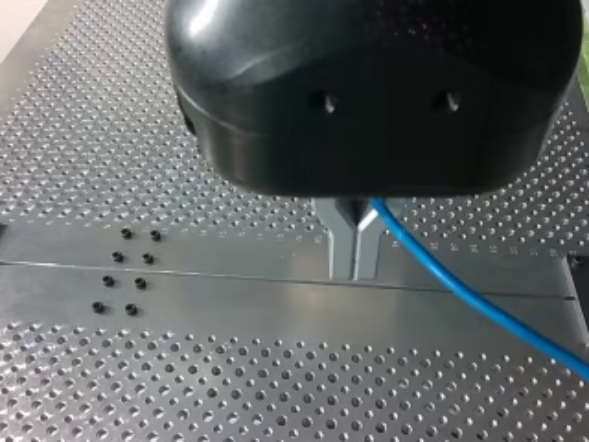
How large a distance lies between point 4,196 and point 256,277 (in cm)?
29.8

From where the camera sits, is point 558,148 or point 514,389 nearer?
point 514,389

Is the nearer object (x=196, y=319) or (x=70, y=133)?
(x=196, y=319)

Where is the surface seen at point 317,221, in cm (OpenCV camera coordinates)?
(2.5, 0.1, 59.5)

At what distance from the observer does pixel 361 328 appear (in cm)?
50.3

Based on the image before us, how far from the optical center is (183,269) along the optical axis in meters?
0.55

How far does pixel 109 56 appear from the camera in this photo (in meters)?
0.80

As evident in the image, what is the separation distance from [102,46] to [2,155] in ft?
0.79

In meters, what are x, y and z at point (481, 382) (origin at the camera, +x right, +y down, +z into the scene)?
(0.159, 0.137, 0.467)

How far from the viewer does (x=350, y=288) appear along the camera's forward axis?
0.53 m

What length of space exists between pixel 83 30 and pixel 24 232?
0.40m

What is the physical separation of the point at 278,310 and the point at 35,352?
21.3cm

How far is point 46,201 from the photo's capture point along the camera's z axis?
2.011ft

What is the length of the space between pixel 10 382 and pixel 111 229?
0.579ft

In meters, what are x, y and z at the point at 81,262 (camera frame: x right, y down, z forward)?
(-0.209, 0.041, 0.557)

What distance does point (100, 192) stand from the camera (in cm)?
62.3

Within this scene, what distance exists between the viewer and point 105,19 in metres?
0.87

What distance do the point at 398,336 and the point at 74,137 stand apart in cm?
45.2

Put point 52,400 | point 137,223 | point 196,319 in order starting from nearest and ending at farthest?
point 52,400
point 196,319
point 137,223

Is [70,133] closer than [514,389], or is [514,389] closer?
[514,389]

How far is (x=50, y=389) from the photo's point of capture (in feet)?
1.53

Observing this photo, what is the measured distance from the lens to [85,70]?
78.0 cm

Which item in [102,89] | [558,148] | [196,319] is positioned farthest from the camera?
[102,89]
